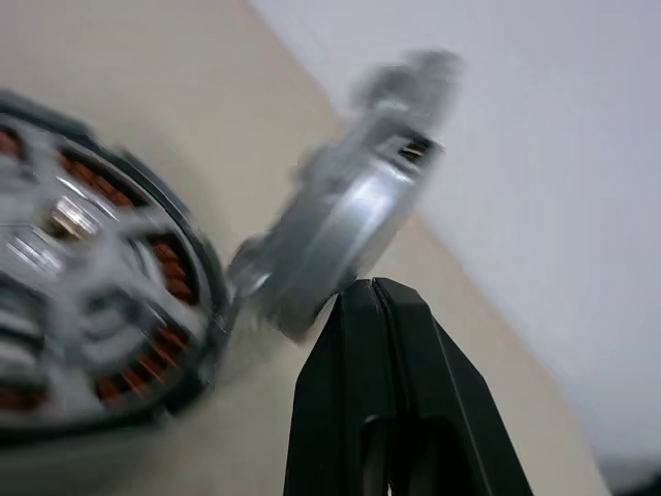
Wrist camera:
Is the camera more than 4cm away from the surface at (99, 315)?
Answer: Yes
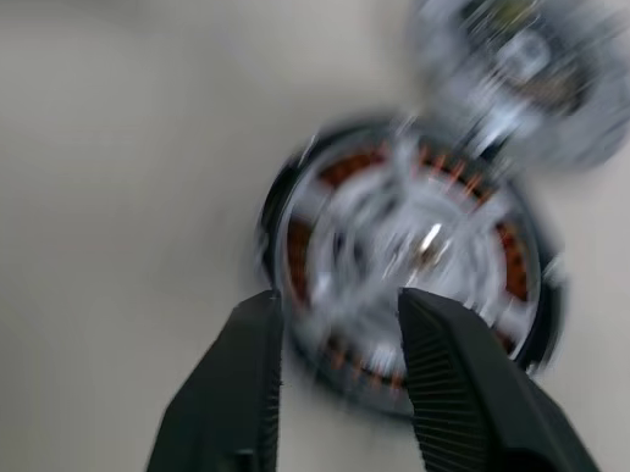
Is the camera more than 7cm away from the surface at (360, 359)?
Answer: Yes
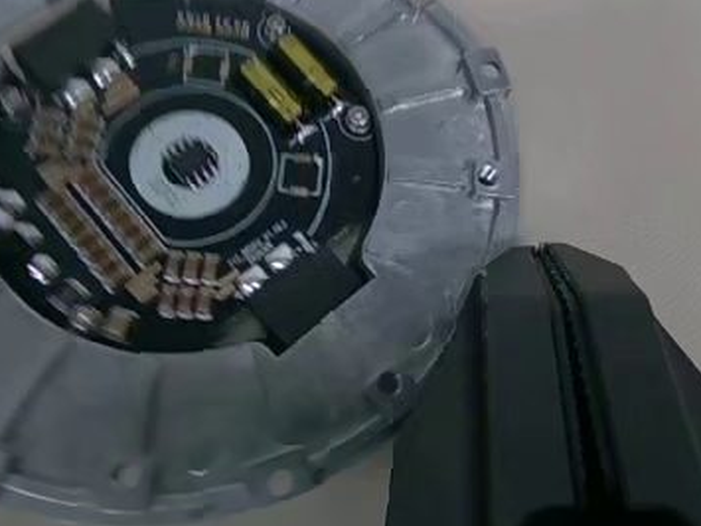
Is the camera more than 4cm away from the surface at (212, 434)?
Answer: Yes
